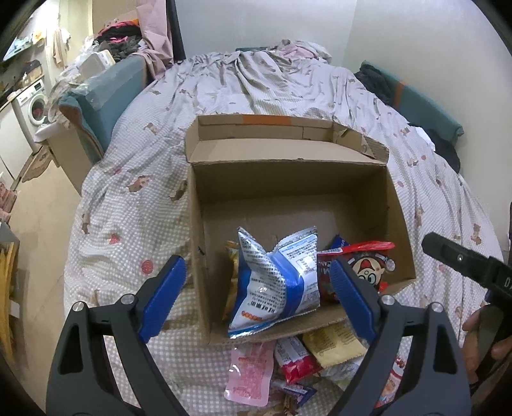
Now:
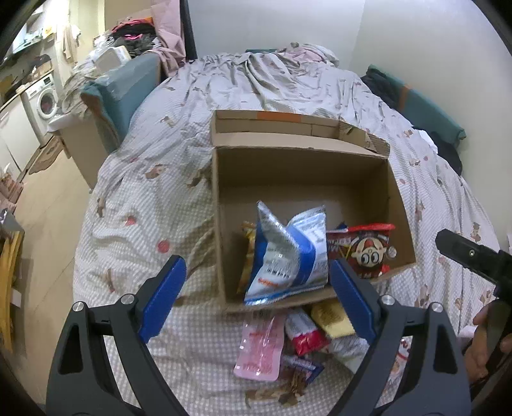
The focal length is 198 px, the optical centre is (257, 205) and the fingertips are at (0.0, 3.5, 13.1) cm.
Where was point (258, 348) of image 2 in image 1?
[248, 374]
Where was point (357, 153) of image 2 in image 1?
[353, 161]
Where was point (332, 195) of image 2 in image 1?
[326, 205]
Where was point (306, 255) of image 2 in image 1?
[293, 288]
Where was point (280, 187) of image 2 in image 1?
[268, 200]
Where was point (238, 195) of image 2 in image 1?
[221, 210]
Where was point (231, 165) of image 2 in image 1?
[210, 182]
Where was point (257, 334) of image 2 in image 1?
[246, 358]
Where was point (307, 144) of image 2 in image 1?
[296, 155]
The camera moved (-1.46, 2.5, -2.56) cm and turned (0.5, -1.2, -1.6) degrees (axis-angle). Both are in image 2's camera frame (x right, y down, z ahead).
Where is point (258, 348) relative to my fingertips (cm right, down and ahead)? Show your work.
In image 1: (248, 374)
Lens distortion: too large to triangulate
Depth by eye ≈ 18.7 cm
Right of the camera ≈ 0.2 cm
Down from the camera ≈ 16.9 cm
Offset = (right, down, depth) - fingertips = (0.2, 16.9, 18.7) - (0.0, 3.5, 13.1) = (0.2, 13.4, 5.6) cm
Is that point where the fingertips would close? no
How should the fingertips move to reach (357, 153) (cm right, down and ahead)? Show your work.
In image 1: (353, 161)
Lens distortion: too large to triangulate
Depth by eye ≈ 26.4 cm
Right of the camera ≈ 15.2 cm
Down from the camera ≈ -7.9 cm
Offset = (right, down, depth) - fingertips = (15.2, -7.9, 26.4) - (0.0, 3.5, 13.1) = (15.2, -11.4, 13.3) cm
Is that point where the fingertips would close? no
